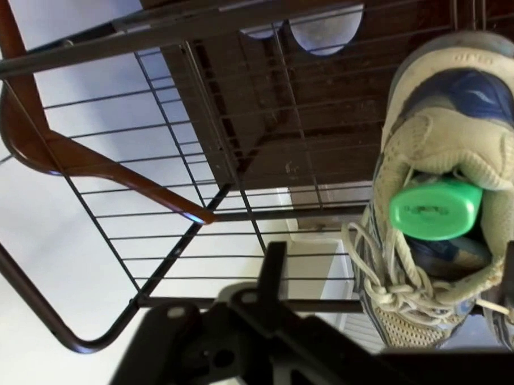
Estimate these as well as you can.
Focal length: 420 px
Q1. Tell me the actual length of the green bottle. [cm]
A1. 4.1

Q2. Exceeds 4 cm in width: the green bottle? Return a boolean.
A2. false

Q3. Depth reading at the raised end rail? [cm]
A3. 43.7

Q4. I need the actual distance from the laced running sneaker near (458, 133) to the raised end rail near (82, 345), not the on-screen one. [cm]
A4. 43.6

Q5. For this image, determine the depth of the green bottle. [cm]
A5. 19.4

